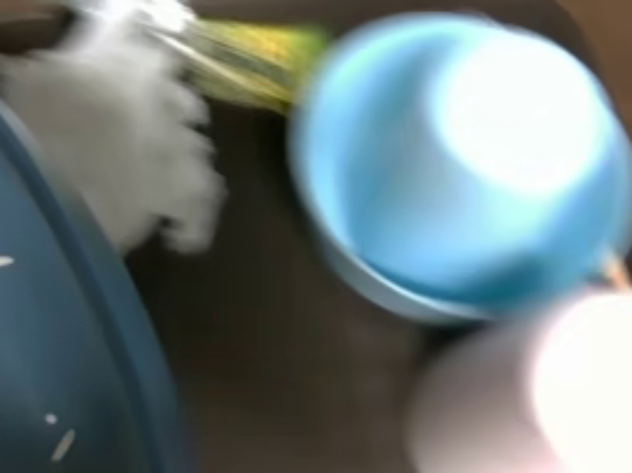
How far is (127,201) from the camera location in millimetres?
271

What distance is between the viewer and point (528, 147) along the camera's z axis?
244 mm

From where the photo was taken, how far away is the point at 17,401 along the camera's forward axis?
0.12m

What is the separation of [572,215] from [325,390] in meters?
0.11

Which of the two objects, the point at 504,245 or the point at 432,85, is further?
the point at 504,245

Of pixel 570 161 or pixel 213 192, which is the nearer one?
pixel 570 161

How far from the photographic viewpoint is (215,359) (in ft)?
0.93

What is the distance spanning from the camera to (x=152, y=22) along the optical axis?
29.9cm

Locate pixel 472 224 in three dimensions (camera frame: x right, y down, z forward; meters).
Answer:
(0.050, -0.003, 0.265)

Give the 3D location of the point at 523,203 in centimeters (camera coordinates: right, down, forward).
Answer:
(6.4, -1.0, 25.5)

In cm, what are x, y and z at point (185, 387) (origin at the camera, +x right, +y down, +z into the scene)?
(-4.9, 5.7, 27.7)

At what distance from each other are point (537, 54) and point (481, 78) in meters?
0.02

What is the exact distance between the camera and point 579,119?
25.0 centimetres

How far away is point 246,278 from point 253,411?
53mm

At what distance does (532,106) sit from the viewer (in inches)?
9.78

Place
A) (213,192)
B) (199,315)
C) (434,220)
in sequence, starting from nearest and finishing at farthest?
(434,220), (199,315), (213,192)

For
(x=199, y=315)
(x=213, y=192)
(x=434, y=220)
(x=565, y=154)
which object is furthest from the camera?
(x=213, y=192)

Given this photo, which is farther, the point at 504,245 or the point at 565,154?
the point at 504,245

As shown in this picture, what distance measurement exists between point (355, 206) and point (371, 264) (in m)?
0.02

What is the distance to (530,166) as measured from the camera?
0.24 m

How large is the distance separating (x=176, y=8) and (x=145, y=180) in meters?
0.09

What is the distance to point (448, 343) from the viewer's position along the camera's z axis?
0.30 metres

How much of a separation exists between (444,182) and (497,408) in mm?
72
